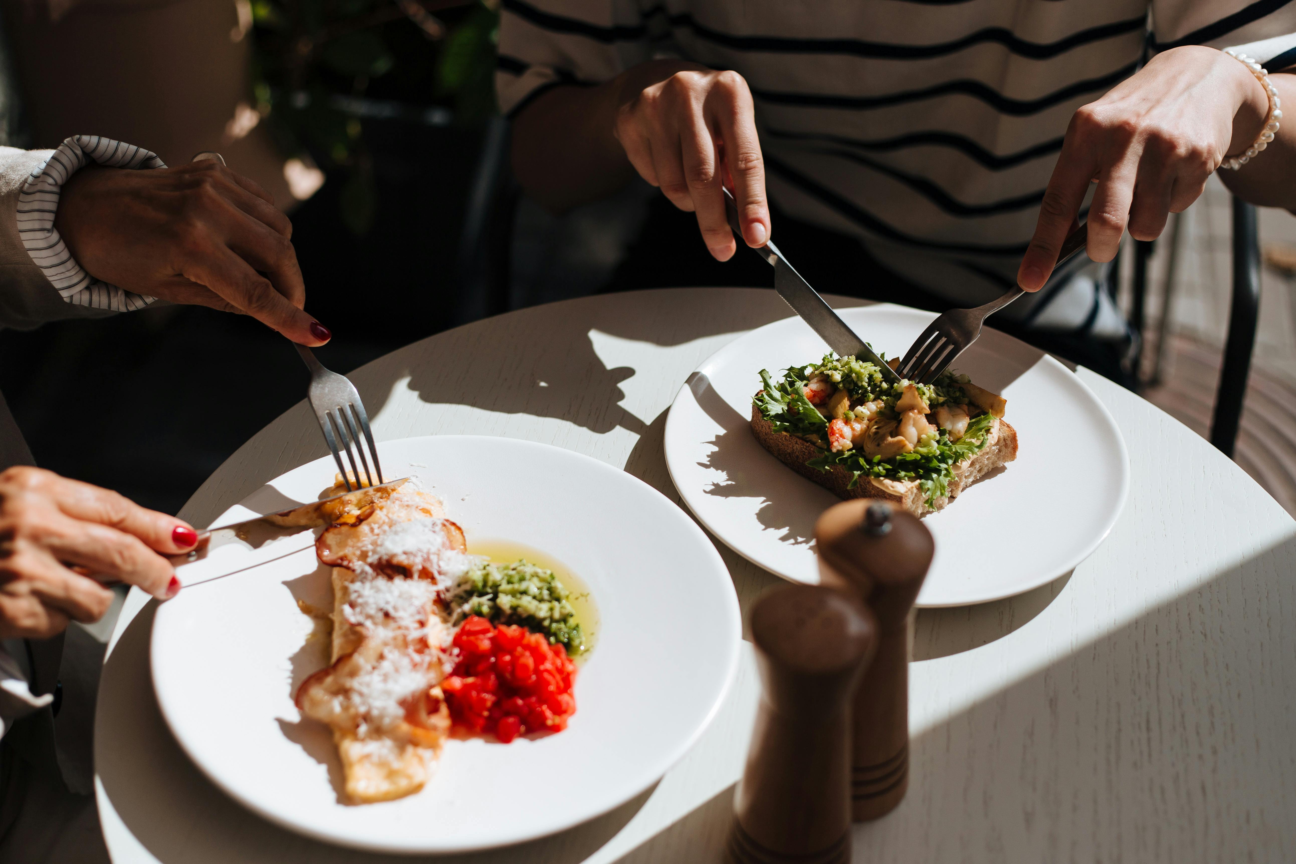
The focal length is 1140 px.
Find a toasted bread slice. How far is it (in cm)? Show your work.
Pixel: (879, 486)
Endpoints: (757, 439), (1011, 460)
Apparent size = √((1011 − 757)² + (460 − 439)²) = 255 px
Actual size ≈ 15.2 cm
Distance from the camera = focal length × actual size ÷ apparent size = 1140 × 15.2 ÷ 255 = 68.0 cm
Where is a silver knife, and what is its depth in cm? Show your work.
Pixel: (264, 536)
Endpoints: (176, 573), (407, 479)
Apparent size = √((407 − 176)² + (573 − 479)²) = 249 px
Actual size ≈ 13.0 cm
Distance from the camera = focal length × actual size ÷ apparent size = 1140 × 13.0 ÷ 249 = 59.5 cm
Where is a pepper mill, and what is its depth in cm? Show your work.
Pixel: (890, 595)
Endpoints: (875, 502), (883, 815)
Apparent size = √((883 − 875)² + (815 − 502)²) = 313 px
Actual size ≈ 12.0 cm
Distance from the camera = focal length × actual size ÷ apparent size = 1140 × 12.0 ÷ 313 = 43.7 cm
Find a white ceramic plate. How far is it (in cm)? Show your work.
Pixel: (473, 777)
Endpoints: (167, 720), (732, 601)
Apparent size = √((732 − 167)² + (720 − 601)²) = 577 px
Actual size ≈ 27.4 cm
Distance from the camera = focal length × actual size ÷ apparent size = 1140 × 27.4 ÷ 577 = 54.1 cm
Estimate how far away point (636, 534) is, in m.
0.608
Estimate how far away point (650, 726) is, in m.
0.516
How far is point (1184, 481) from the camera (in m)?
0.688
